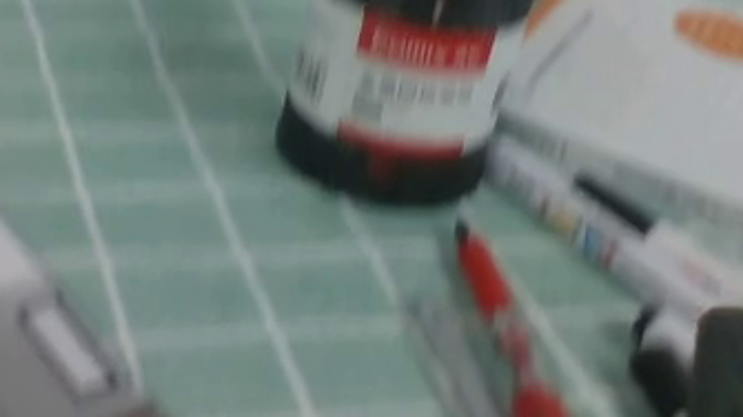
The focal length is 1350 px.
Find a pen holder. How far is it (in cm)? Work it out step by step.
Location: (393, 94)
Edge pixels: (310, 21), (508, 69)
Apparent size = sqrt((508 - 310)^2 + (69 - 21)^2) = 204 px
Actual size ≈ 8.1 cm
Distance from the camera = focal length * actual size / apparent size = 1350 * 8.1 / 204 = 53.6 cm
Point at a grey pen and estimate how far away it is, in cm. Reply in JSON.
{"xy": [466, 395], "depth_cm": 45.8}
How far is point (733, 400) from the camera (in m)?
0.104
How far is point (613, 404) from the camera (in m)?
0.467
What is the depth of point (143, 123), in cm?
58.4
